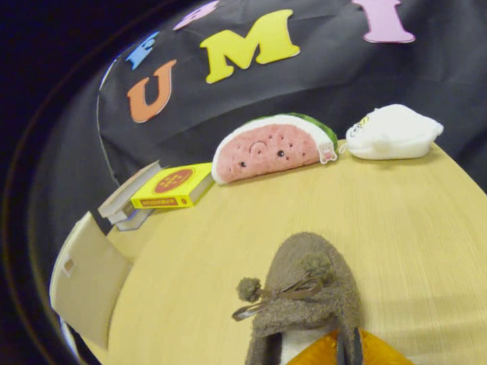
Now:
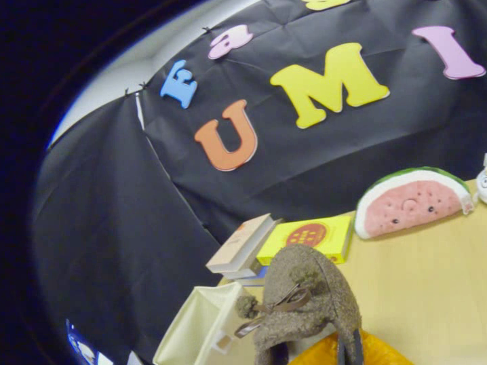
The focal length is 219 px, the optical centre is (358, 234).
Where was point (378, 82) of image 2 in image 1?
[292, 42]
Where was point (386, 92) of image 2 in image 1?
[296, 51]
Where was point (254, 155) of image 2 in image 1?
[164, 108]
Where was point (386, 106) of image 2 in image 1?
[291, 63]
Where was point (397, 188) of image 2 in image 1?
[250, 131]
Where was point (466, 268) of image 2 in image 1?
[278, 218]
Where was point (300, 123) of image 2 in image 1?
[209, 79]
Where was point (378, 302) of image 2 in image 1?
[187, 247]
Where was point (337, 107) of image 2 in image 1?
[245, 64]
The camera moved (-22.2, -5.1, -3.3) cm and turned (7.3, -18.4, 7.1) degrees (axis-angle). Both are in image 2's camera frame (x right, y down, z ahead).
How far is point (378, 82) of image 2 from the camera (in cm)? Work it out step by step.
In image 1: (292, 42)
Lens distortion: too large to triangulate
Depth ≈ 56.6 cm
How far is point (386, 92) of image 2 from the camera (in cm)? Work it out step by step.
In image 1: (296, 51)
Lens distortion: too large to triangulate
Depth ≈ 58.9 cm
